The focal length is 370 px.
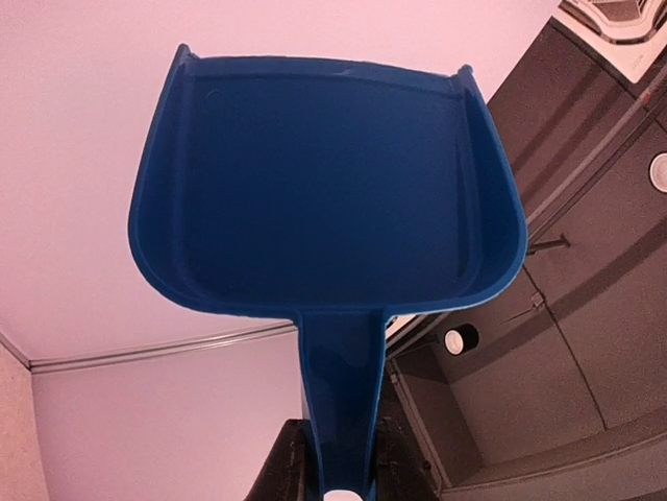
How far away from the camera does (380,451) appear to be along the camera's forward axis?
0.075 meters

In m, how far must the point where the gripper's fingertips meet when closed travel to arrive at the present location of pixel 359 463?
0.018

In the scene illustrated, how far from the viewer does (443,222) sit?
11.6 centimetres

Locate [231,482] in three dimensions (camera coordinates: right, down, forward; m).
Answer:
(-0.264, 0.595, 0.795)

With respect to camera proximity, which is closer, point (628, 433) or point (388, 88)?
point (388, 88)

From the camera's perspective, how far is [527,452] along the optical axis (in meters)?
2.459

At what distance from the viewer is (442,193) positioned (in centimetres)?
11.8

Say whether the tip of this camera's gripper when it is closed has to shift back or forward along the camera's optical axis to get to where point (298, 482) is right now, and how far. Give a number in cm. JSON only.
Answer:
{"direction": "back", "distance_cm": 2.6}

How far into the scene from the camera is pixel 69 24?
244 mm

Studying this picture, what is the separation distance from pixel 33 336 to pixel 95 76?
2.190 feet

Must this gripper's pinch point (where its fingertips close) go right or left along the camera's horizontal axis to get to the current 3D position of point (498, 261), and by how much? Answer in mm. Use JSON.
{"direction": "right", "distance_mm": 50}

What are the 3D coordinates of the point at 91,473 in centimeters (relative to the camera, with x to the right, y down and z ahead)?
(-61.1, 55.7, 66.5)

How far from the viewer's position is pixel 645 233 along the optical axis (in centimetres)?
164.3

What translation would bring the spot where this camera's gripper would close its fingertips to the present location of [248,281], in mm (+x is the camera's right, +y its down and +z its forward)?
(-26, -42, 11)

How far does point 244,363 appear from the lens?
1.013 meters

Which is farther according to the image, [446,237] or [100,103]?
[100,103]

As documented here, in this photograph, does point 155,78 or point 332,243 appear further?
point 155,78

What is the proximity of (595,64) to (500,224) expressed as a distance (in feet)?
8.380

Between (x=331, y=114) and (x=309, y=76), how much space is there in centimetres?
1.9

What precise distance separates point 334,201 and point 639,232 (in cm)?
241.2

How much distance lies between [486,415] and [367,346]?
11.140 feet

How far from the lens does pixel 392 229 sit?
11.3 centimetres

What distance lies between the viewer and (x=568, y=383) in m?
2.169

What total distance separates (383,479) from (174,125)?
11.6 cm

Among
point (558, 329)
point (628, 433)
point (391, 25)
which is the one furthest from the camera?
point (558, 329)

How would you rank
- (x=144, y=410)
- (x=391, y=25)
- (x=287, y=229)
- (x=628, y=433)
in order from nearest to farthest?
(x=287, y=229), (x=391, y=25), (x=144, y=410), (x=628, y=433)

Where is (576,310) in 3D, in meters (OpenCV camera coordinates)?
(1.643, 0.402, 2.106)
